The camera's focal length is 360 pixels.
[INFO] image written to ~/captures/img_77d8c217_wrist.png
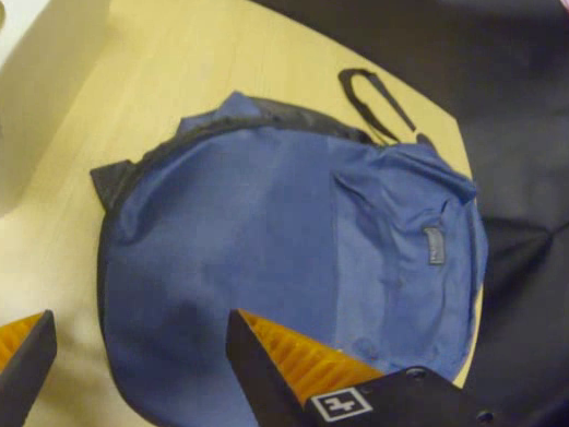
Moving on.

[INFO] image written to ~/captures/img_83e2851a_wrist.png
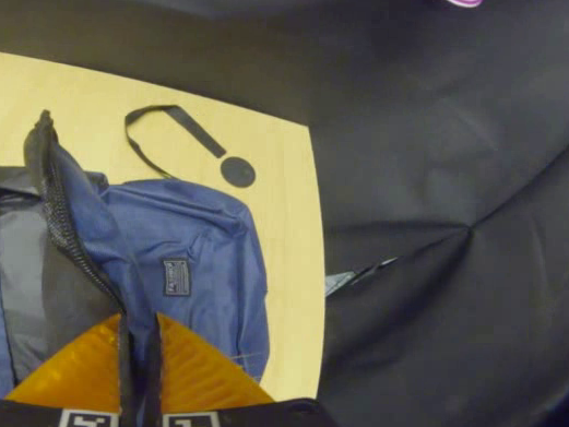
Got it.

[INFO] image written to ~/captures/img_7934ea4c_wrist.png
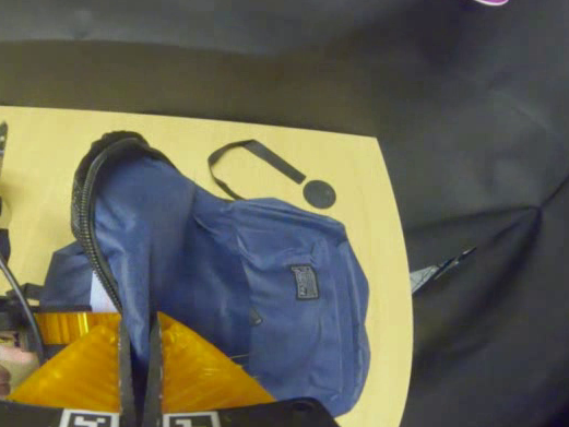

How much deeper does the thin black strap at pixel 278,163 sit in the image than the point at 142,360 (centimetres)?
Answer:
49.7
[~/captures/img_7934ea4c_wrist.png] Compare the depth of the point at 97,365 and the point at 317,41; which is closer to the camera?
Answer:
point at 97,365
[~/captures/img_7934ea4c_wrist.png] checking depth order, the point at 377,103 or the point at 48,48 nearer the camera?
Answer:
point at 48,48
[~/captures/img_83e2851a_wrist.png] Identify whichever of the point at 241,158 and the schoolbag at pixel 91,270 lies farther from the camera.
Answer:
point at 241,158
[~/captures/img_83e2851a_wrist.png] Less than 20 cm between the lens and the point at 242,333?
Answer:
Nope.
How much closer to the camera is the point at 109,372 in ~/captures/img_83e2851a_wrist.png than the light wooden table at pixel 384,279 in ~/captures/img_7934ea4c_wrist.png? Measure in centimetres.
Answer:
45.8
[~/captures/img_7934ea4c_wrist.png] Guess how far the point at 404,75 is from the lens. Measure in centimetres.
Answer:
52.9
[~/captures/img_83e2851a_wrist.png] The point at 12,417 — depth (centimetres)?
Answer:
5.2
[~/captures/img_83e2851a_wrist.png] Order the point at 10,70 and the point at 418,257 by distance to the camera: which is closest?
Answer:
point at 10,70
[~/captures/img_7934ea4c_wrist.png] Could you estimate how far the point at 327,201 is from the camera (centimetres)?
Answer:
58.8
